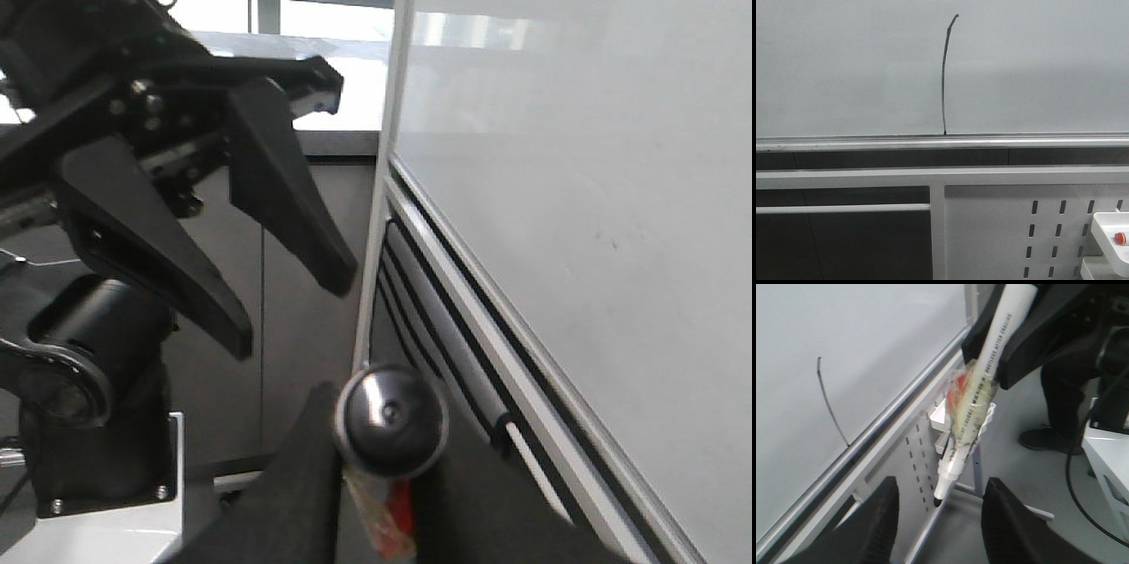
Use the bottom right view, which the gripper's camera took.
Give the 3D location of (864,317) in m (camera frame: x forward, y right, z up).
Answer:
(0.398, -0.106, 0.143)

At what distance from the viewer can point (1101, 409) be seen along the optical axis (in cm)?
49.4

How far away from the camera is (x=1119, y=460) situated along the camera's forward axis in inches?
19.26

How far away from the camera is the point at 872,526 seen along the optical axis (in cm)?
7.8

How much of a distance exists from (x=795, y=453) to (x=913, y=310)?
0.295 m

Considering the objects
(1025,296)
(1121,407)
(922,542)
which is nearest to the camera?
(1025,296)

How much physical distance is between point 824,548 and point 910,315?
47.4cm

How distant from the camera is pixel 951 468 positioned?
0.549ft

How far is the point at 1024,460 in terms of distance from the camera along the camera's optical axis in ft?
4.723

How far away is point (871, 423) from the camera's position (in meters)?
0.470

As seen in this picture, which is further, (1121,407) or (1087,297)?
(1121,407)

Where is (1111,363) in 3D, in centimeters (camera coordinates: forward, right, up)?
(44.4, 25.2, 9.0)

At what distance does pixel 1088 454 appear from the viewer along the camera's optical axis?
529 millimetres

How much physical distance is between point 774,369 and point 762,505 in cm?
15.0

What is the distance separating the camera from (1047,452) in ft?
4.767

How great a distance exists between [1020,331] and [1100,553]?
1212mm

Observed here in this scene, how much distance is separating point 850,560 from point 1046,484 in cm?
137.4

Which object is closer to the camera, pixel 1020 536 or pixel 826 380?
pixel 1020 536

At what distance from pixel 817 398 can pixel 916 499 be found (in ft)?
1.324

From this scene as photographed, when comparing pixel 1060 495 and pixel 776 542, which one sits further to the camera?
pixel 1060 495

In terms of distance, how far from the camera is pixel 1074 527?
1.182 metres

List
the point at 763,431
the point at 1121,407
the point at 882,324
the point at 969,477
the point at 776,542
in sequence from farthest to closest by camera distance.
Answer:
the point at 969,477 → the point at 1121,407 → the point at 882,324 → the point at 776,542 → the point at 763,431

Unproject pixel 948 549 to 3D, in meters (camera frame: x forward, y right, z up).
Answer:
(1.147, 0.023, -0.476)
